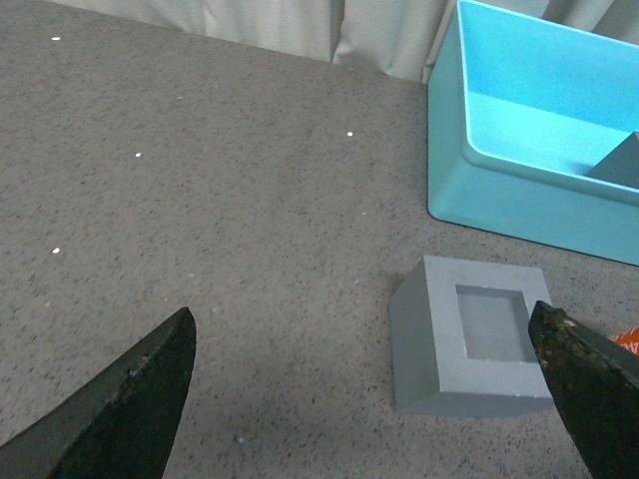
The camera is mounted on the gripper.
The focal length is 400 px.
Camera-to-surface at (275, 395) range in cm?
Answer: Its depth is about 28.2 cm.
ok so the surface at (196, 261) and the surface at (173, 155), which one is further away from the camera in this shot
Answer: Looks like the surface at (173, 155).
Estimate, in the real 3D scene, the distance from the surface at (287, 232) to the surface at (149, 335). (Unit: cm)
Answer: Roughly 27.3 cm.
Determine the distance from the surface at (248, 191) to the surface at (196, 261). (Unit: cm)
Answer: They're about 8.7 cm apart.
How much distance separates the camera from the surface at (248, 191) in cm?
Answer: Close to 37.4 cm.
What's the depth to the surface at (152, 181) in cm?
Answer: Roughly 36.2 cm.
